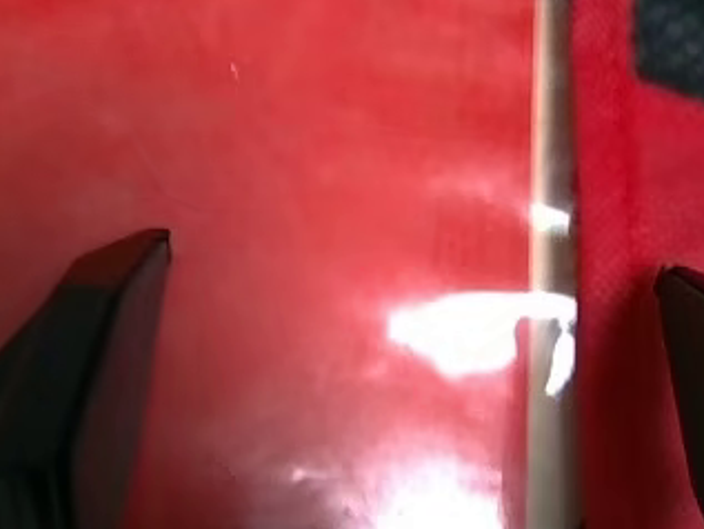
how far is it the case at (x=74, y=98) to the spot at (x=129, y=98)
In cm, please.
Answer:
Straight line: 1.0 cm.
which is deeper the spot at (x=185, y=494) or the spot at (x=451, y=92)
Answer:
The spot at (x=451, y=92) is the farther one.
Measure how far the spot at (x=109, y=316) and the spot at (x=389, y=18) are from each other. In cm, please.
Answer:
It comes to 9.2 cm.
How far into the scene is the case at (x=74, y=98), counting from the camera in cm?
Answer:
Somewhere near 15.4 cm.
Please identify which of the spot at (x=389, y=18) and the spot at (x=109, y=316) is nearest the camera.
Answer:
the spot at (x=109, y=316)
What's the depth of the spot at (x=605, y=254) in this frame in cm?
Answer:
Roughly 14.8 cm.
